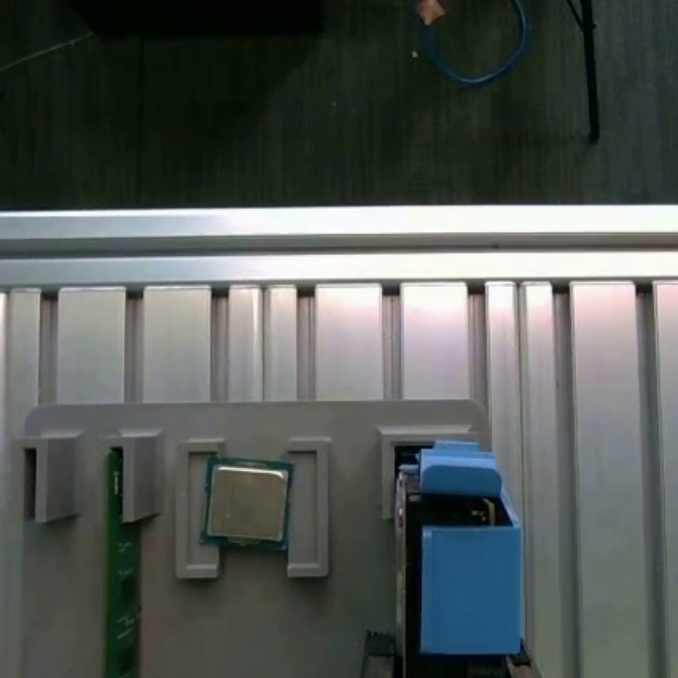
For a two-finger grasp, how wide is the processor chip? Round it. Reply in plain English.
It measures about 0.03 m.
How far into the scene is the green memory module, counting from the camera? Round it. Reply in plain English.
I'd say 0.26 m.
